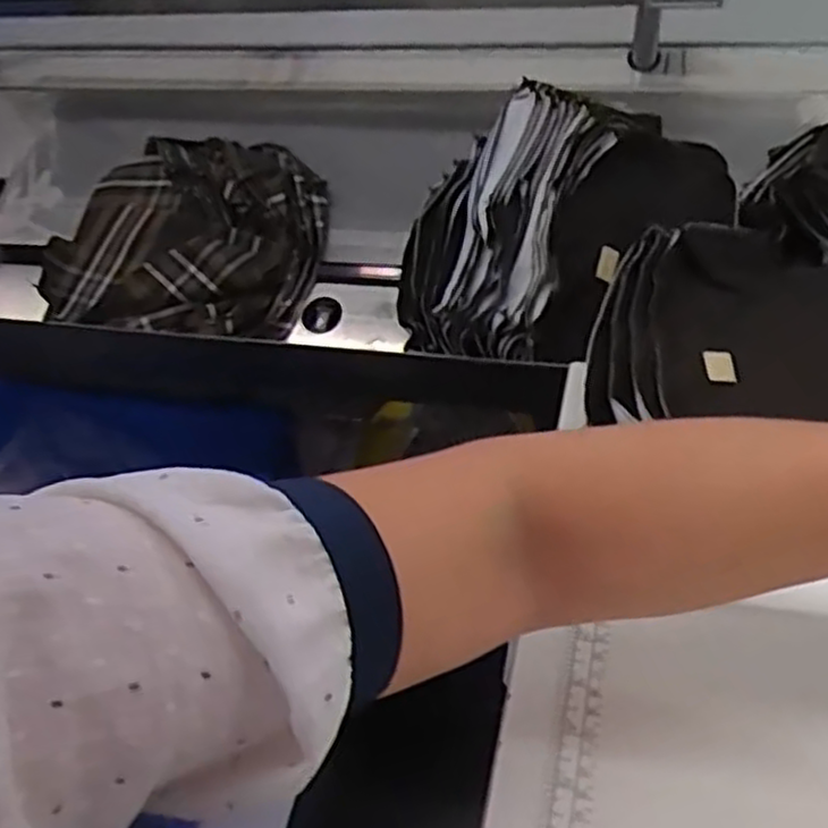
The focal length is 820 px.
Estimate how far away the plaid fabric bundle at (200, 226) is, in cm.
80.7
